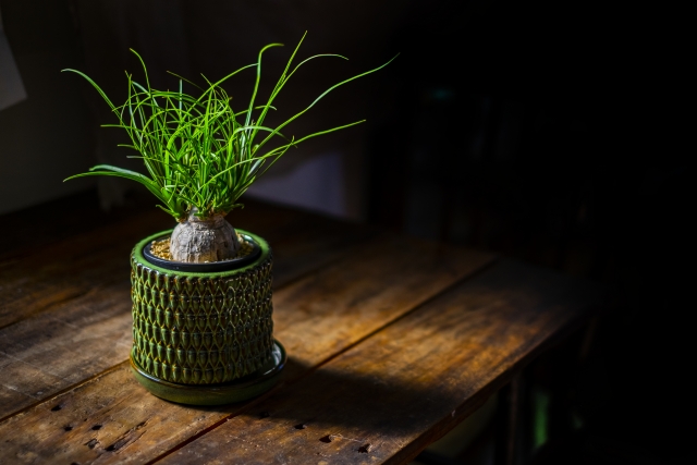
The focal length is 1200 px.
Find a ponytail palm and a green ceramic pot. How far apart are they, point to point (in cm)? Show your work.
Ponytail palm: pixel (203, 139), depth ≈ 109.7 cm
Green ceramic pot: pixel (203, 325), depth ≈ 104.2 cm
Difference across the image ≈ 16.5 cm
Depth difference = 109.7 - 104.2 = 5.5 cm
Distance = √(difference across the image² + depth difference²) = √(16.5² + 5.5²) = 17.4 cm
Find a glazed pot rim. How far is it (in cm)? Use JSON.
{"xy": [200, 268], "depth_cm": 103.4}
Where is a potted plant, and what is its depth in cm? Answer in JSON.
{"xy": [202, 249], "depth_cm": 104.7}
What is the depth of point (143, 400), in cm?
108.0
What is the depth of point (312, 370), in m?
1.16
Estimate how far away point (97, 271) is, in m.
1.35
